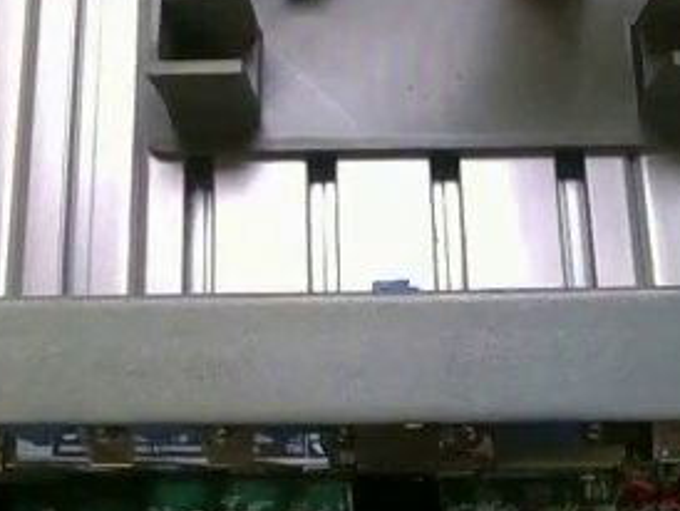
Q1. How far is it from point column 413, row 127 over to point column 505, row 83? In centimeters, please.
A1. Just about 3.3 cm.

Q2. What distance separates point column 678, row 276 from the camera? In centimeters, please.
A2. Its depth is about 30.2 cm.

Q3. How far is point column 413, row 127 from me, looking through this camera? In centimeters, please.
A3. It's 31.2 cm away.

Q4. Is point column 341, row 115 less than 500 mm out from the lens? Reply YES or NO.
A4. YES.

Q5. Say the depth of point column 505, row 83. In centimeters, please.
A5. Somewhere near 31.4 cm.

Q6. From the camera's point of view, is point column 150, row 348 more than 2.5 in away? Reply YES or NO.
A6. YES.

